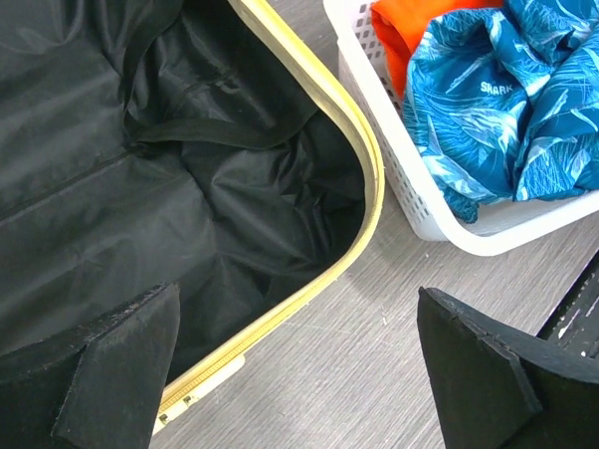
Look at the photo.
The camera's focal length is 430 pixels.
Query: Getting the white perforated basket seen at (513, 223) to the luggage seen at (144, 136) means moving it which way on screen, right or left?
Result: left
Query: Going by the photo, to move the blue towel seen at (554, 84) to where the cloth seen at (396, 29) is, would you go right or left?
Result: left
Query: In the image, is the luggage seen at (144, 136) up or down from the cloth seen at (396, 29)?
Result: down
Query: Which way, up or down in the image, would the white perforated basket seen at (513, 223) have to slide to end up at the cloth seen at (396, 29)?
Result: up
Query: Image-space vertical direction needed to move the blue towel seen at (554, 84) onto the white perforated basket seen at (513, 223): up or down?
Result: down
